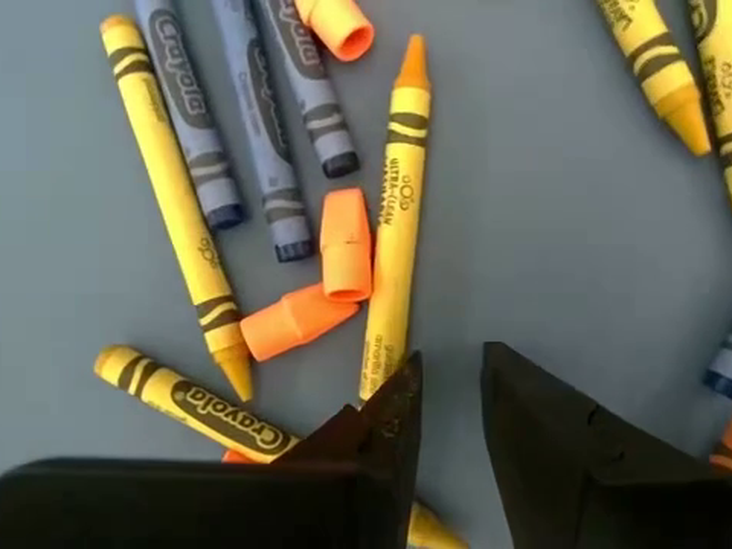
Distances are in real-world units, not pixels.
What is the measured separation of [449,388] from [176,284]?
6.8cm

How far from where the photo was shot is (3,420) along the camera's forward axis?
0.426 feet

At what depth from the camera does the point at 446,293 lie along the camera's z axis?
0.353 feet

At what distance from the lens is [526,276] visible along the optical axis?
0.342ft

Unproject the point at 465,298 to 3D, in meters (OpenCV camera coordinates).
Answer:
(0.022, 0.005, 0.107)

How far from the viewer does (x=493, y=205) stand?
10.6 cm

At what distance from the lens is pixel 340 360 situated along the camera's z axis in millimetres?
112

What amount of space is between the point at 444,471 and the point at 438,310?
36mm

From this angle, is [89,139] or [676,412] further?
[89,139]

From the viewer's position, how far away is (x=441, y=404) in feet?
0.353

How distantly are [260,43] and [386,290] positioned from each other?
62 millimetres

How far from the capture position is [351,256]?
4.10 inches

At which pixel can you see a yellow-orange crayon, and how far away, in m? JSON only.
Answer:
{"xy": [395, 214], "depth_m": 0.104}

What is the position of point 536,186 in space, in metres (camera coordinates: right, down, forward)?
(0.037, -0.019, 0.104)

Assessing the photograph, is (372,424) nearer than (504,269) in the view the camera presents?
Yes

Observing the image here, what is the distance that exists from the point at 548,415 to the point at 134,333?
98 mm

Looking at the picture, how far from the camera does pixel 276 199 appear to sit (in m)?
0.109

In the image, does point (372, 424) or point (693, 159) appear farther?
point (693, 159)
